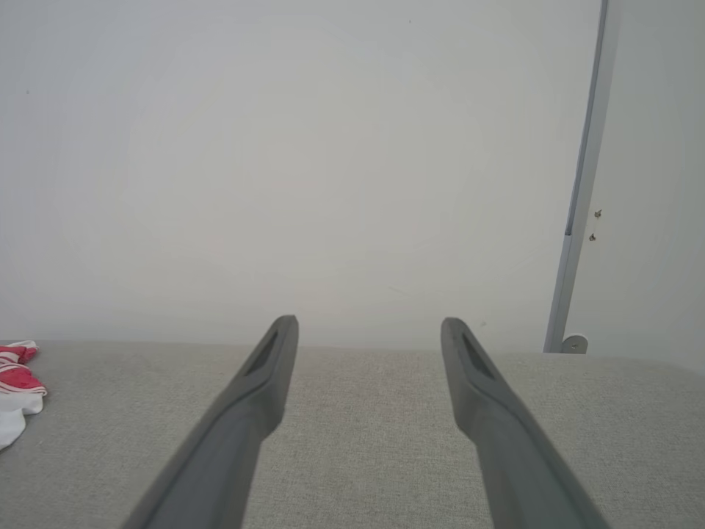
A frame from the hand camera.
Looking through the camera, point (440, 429) is about 12 inches away.
Out of point (91, 383) and point (178, 65), the one further from the camera is point (178, 65).
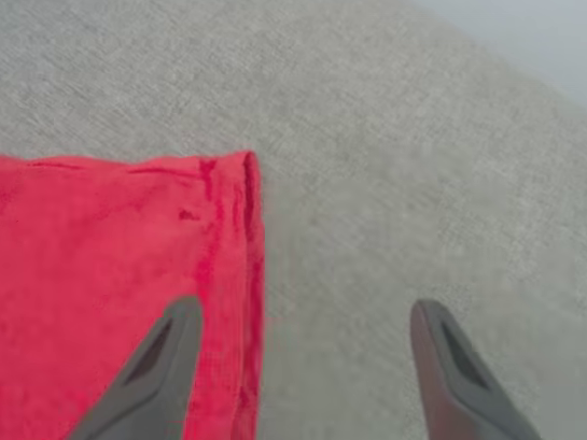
Looking through the camera, point (40, 196) is about 8 inches away.
Out of point (523, 141) and point (341, 379), the one further from the camera is point (523, 141).
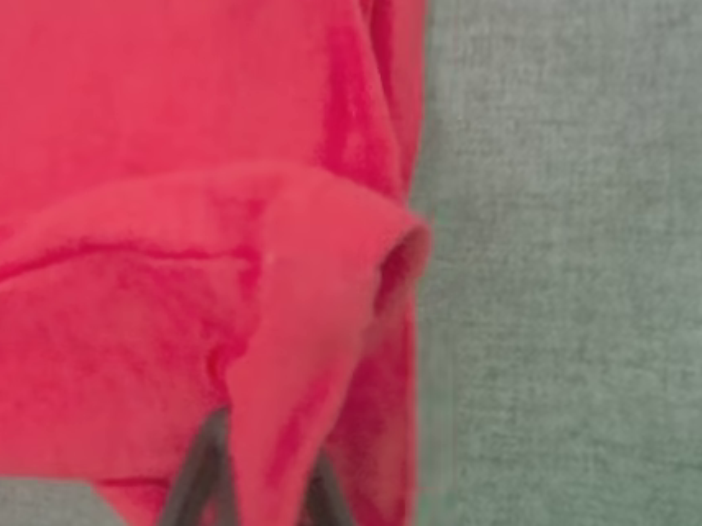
Looking through the camera, point (138, 31) is about 6 inches away.
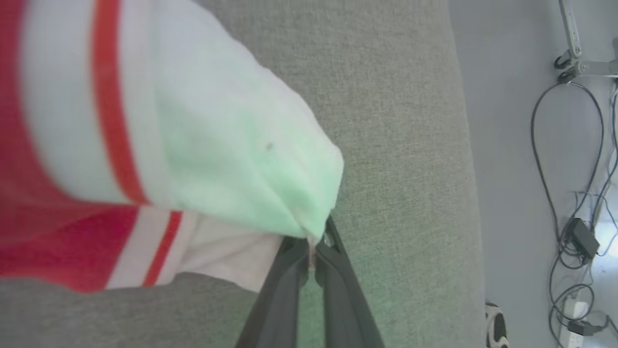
Looking through the camera, point (331, 97) is about 5 inches away.
